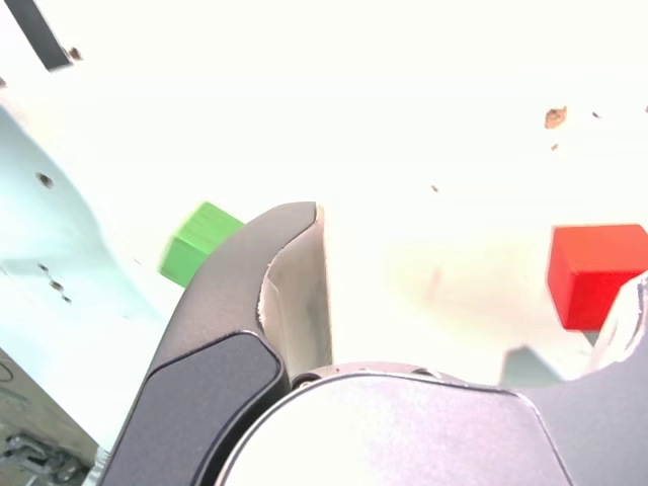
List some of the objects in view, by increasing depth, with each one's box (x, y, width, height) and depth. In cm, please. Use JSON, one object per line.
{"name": "red cube", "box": [548, 225, 100, 106], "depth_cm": 18.6}
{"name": "green block", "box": [159, 202, 84, 86], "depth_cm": 24.7}

